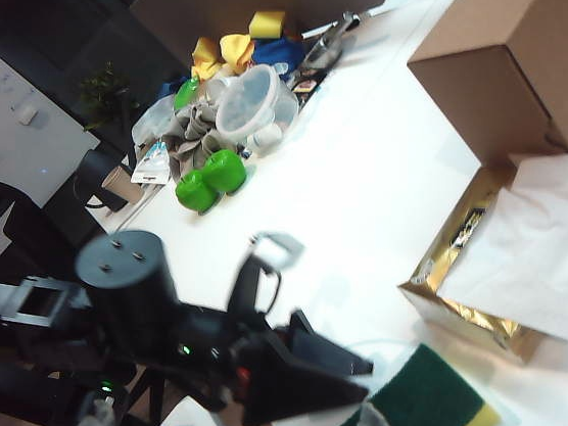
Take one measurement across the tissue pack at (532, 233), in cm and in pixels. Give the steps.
True size: about 12.3 cm
Opposite edges: (504, 318), (559, 155)
Size in pixels = sqrt((559 - 504)^2 + (318 - 155)^2) = 172 px
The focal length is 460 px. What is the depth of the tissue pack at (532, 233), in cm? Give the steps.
Depth = focal length * true size / size in pixels = 460 * 12.3 / 172 = 32.9 cm
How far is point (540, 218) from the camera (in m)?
0.324
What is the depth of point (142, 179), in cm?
132.7
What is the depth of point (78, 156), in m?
3.647
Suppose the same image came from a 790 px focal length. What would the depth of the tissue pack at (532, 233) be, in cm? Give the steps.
Depth = focal length * true size / size in pixels = 790 * 12.3 / 172 = 56.5 cm
